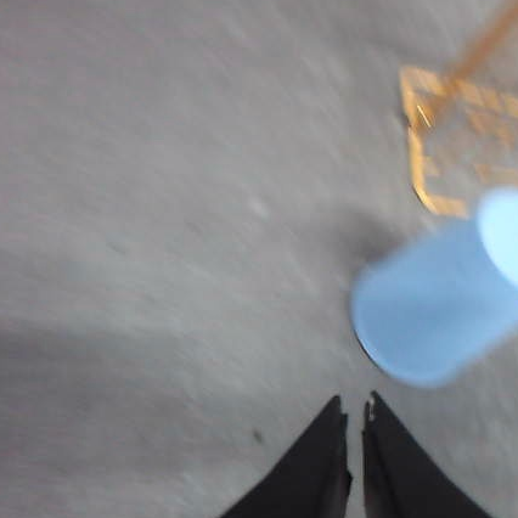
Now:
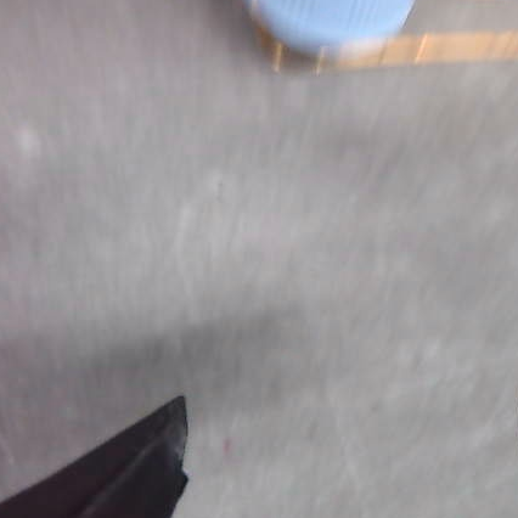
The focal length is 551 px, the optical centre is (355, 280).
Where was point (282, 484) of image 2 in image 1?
hidden
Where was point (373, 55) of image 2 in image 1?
hidden
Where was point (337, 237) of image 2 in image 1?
hidden
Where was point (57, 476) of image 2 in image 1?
on the gripper
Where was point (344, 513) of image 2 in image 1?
out of view
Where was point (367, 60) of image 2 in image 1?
hidden
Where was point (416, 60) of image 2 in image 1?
out of view
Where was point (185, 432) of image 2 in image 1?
on the gripper
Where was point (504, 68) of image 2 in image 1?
out of view
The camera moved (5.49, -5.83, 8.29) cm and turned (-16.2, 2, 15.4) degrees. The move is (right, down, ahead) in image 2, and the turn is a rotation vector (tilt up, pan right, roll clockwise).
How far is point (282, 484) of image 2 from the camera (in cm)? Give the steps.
Match in image 1: hidden, so can't triangulate
Estimated depth ≈ 23.7 cm
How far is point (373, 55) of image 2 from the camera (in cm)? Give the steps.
Match in image 1: hidden, so can't triangulate
Estimated depth ≈ 32.2 cm
